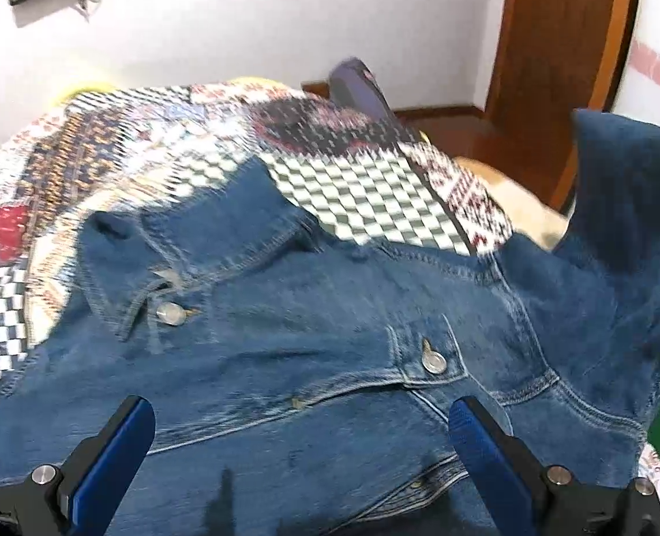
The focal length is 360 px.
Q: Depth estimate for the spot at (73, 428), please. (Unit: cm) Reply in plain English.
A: Measured from the camera, the spot at (73, 428) is 18.1 cm away.
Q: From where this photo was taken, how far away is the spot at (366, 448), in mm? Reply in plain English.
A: The distance between the lens and the spot at (366, 448) is 193 mm.
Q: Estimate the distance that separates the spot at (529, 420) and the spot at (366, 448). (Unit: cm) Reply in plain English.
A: Between the spot at (529, 420) and the spot at (366, 448), the distance is 11.5 cm.
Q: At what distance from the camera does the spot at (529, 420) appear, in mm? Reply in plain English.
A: The depth of the spot at (529, 420) is 197 mm.
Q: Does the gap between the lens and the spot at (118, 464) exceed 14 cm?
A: no
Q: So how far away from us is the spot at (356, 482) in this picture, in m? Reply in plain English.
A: The depth of the spot at (356, 482) is 0.176 m.
